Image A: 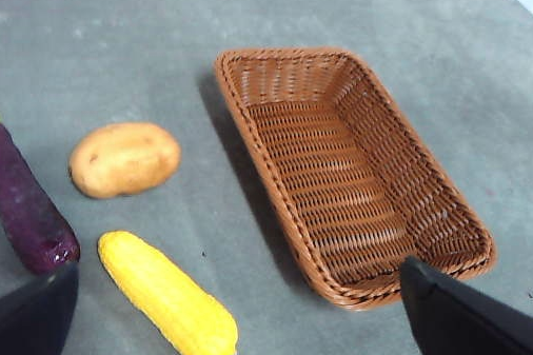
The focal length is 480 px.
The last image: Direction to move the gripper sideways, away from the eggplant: right.
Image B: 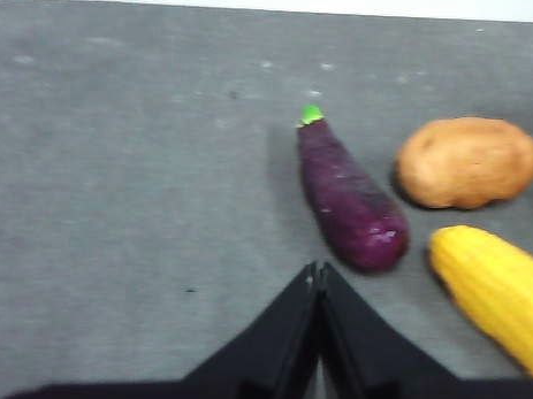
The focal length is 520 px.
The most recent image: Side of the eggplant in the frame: right.
